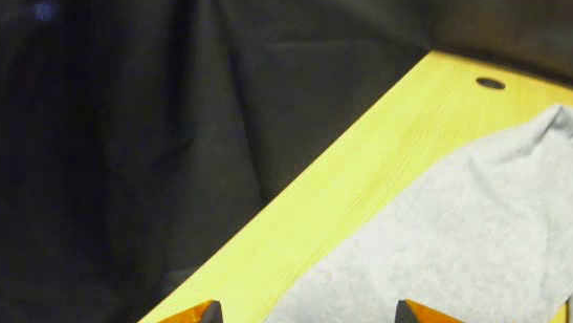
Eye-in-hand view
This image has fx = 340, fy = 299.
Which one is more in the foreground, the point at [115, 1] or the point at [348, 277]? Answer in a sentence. The point at [348, 277] is nearer.
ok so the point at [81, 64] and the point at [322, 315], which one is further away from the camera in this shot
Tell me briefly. Farther: the point at [81, 64]
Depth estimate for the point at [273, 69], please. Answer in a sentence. It's about 67.7 centimetres away.
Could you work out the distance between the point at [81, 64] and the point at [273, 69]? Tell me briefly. Around 38.9 centimetres.
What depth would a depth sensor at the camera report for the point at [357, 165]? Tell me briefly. About 31.8 centimetres from the camera.
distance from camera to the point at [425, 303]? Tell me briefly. About 18.4 centimetres from the camera.
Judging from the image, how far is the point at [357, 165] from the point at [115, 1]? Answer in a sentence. The distance is about 44.1 centimetres.
